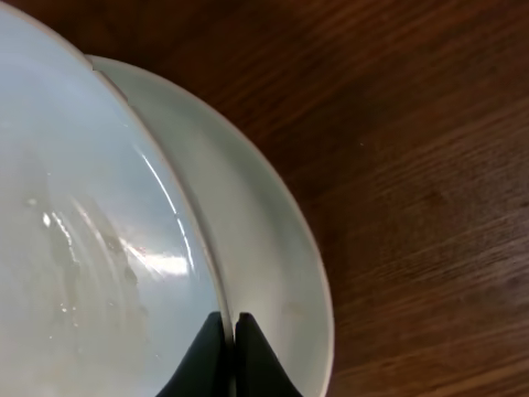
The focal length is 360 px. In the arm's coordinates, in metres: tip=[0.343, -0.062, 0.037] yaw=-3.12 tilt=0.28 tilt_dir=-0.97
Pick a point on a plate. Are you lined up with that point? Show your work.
Plate: at (271, 269)
Spot straight below the gripper: (249, 263)
Error right in the picture: about 0.009 m
Error up in the picture: about -0.001 m
Picture right, in the arm's axes = (cos(yaw), sin(yaw)) = (cos(-3.12), sin(-3.12)) = (-1.000, -0.022)
Picture up, in the arm's axes = (-sin(yaw), cos(yaw)) = (0.022, -1.000)
Move = error right * picture right + error up * picture up = 0.009 * (-1.000, -0.022) + (-0.001) * (0.022, -1.000) = (-0.009, 0.001) m
Goal = tip + move = (0.343, -0.062) + (-0.009, 0.001) = (0.334, -0.061) m
Distance to move = sqrt((-0.009)^2 + 0.001^2) = 0.009 m
Lined up (within 0.02 m)? 0.009 < 0.02, so yes
